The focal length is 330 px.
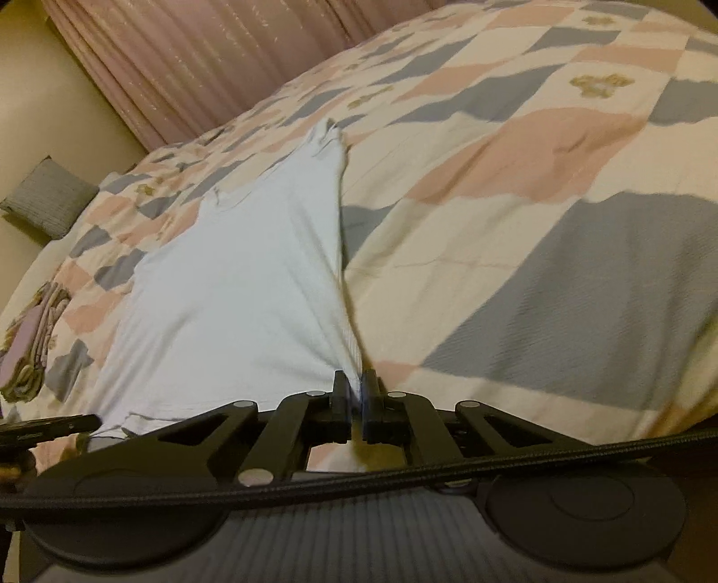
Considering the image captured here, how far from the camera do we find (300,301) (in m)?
0.23

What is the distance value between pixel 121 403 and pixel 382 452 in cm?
31.6

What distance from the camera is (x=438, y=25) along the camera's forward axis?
2.608 ft

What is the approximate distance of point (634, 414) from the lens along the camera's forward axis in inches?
4.02

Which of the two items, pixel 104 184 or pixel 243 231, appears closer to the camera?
pixel 243 231

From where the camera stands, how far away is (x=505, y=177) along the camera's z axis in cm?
20.8

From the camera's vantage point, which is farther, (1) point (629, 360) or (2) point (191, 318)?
(2) point (191, 318)

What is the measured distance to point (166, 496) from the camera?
0.04 m

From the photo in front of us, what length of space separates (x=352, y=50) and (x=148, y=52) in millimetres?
1387

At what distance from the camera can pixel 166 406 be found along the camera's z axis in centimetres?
24.2

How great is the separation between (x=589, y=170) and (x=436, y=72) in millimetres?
379

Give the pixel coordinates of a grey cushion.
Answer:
(50, 197)

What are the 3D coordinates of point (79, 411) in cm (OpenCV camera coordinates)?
(-40.1, 15.5, 33.9)

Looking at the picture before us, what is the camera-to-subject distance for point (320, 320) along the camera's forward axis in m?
0.20

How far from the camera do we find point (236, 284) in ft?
0.95

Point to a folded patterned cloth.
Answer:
(32,345)

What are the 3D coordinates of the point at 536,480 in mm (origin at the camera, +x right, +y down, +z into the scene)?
(35, 35, 52)

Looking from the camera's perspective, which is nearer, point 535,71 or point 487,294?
point 487,294

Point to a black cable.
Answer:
(449,467)

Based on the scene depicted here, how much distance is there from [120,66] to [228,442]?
8.015 feet
